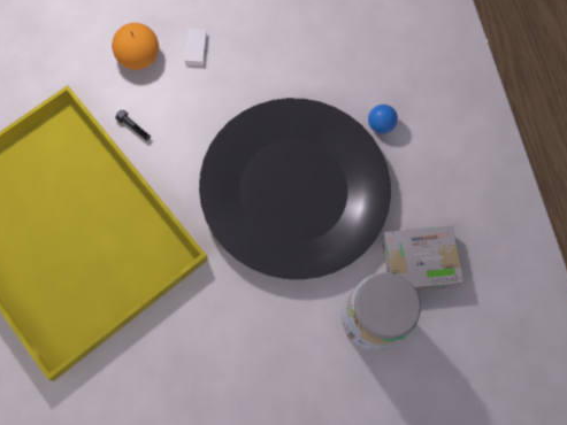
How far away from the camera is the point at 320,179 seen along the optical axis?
932 millimetres

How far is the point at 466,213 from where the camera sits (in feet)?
3.066

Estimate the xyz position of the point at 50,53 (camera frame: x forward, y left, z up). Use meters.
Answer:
(0.969, 0.329, 0.224)

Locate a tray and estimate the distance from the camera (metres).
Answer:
[61, 231], 0.894 metres

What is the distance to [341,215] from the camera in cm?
92.0

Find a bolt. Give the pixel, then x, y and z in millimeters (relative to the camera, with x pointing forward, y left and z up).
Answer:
(130,123), at (932, 205, 120)

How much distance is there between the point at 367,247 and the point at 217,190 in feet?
0.670

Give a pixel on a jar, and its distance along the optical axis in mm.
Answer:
(381, 311), 781 mm

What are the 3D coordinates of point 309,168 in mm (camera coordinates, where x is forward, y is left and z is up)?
(936, -35, 59)

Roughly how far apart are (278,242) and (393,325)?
0.197 m

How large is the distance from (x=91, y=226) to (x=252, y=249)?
0.211 meters

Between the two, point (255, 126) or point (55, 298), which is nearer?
point (55, 298)

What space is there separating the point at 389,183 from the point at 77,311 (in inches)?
16.78

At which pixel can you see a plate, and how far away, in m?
[295,188], 0.927 m

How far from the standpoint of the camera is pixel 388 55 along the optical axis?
99.5 cm

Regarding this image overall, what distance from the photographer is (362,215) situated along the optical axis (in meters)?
0.913

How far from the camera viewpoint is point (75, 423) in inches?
32.77

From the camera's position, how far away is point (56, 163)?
36.22 inches

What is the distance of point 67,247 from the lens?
88.9 cm
